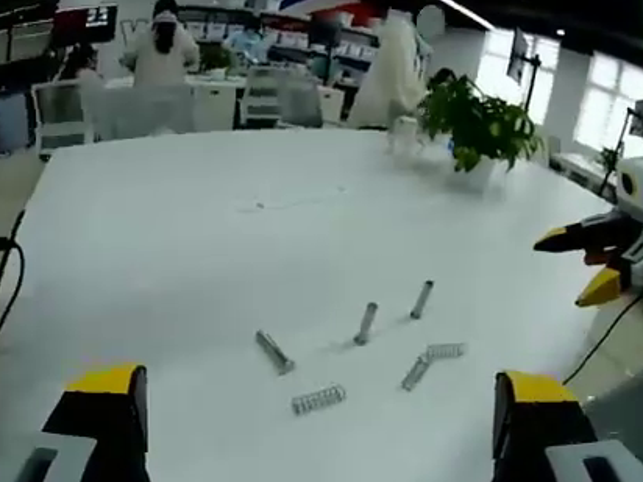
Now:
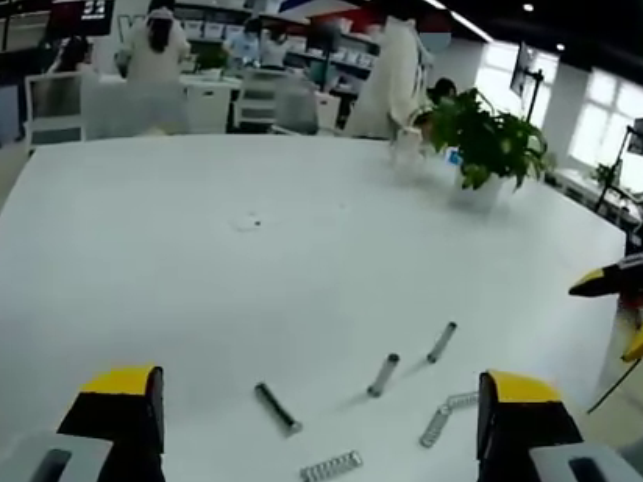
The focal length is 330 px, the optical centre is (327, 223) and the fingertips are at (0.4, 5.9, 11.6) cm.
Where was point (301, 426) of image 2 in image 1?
[294, 365]
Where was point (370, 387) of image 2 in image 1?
[356, 337]
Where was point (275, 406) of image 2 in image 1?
[271, 347]
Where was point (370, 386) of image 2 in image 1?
[356, 335]
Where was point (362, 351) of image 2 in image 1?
[350, 304]
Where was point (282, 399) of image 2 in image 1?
[277, 342]
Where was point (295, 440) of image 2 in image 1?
[288, 377]
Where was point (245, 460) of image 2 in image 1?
[244, 391]
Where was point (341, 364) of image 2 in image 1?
[330, 313]
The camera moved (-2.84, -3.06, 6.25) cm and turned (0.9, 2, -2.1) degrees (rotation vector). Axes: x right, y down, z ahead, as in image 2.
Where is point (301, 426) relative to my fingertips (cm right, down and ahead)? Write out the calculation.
Same point in image 1: (294, 365)
Lens distortion: too large to triangulate
Estimated depth ≈ 25.2 cm
Right of the camera ≈ -2.2 cm
Down from the camera ≈ 18.0 cm
From the fingertips = (right, down, depth) - fingertips = (-2.2, 18.0, 25.2) - (0.4, 5.9, 11.6) = (-2.6, 12.1, 13.6) cm
If I closed now, would that point be between the fingertips? no
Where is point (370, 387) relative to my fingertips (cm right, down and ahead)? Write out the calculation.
Same point in image 1: (356, 337)
Lens distortion: too large to triangulate
Estimated depth ≈ 30.5 cm
Right of the camera ≈ 4.4 cm
Down from the camera ≈ 16.7 cm
From the fingertips = (right, down, depth) - fingertips = (4.4, 16.7, 30.5) - (0.4, 5.9, 11.6) = (4.0, 10.8, 18.9) cm
If I closed now, would that point be between the fingertips? no
